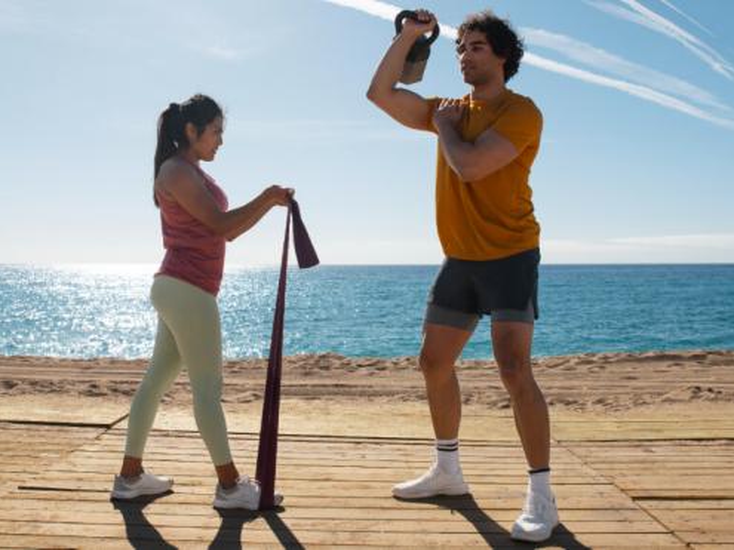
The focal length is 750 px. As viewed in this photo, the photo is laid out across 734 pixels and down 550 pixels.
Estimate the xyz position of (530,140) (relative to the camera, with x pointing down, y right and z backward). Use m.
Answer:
(-0.54, 0.65, -3.03)

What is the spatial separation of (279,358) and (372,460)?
1.07 meters

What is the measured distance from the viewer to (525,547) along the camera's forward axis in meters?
2.79

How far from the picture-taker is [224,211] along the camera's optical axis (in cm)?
321

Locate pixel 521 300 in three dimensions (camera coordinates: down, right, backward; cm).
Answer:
(10, 63, -307)

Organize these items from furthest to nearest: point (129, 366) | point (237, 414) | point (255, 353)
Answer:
point (255, 353), point (129, 366), point (237, 414)

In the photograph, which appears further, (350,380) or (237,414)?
(350,380)

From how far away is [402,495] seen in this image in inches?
133

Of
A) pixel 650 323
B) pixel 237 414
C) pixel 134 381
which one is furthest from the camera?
pixel 650 323

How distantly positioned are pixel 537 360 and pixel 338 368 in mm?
3553

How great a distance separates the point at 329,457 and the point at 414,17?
91.1 inches

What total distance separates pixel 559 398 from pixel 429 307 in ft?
17.6

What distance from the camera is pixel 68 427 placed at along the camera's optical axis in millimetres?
4680

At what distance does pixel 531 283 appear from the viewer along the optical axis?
10.2 feet

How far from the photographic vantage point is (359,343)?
33235mm

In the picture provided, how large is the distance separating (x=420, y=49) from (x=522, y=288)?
1.18 metres

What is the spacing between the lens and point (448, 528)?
9.78 ft

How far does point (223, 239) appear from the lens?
3255mm

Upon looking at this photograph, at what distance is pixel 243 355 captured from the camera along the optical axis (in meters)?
29.9

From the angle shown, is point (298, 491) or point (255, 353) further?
point (255, 353)

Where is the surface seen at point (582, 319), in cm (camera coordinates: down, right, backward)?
(269, 1297, -4566)

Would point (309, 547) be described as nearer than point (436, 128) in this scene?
Yes

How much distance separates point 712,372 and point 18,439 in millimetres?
10477
